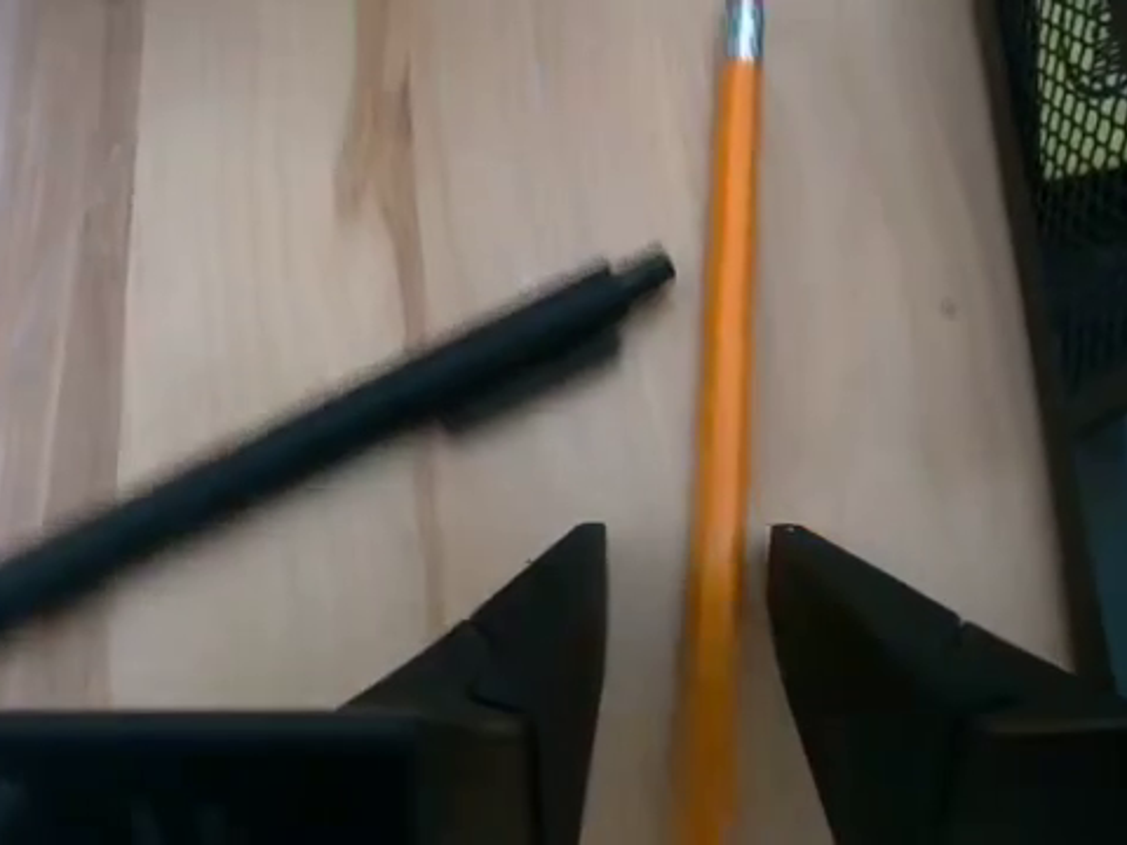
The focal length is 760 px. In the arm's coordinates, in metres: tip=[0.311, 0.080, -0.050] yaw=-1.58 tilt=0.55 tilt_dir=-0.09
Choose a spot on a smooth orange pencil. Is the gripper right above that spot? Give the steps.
Smooth orange pencil: pixel (721, 402)
Spot straight below the gripper: (680, 552)
Offset right in the picture ≈ 0.005 m
Offset up in the picture ≈ 0.021 m
Picture right, in the arm's axes = (cos(yaw), sin(yaw)) = (cos(-1.58), sin(-1.58)) = (-0.009, -1.000)
Picture up, in the arm's axes = (-sin(yaw), cos(yaw)) = (1.000, -0.009)
Move = offset right · picture right + offset up · picture up = 0.005 · (-0.009, -1.000) + 0.021 · (1.000, -0.009) = (0.021, -0.005) m
New position = tip + move = (0.311, 0.080) + (0.021, -0.005) = (0.332, 0.075) m
Length of the move = √(0.021² + (-0.005)²) = 0.022 m
Lined up (within 0.02 m)? 0.022 ≥ 0.02, so no
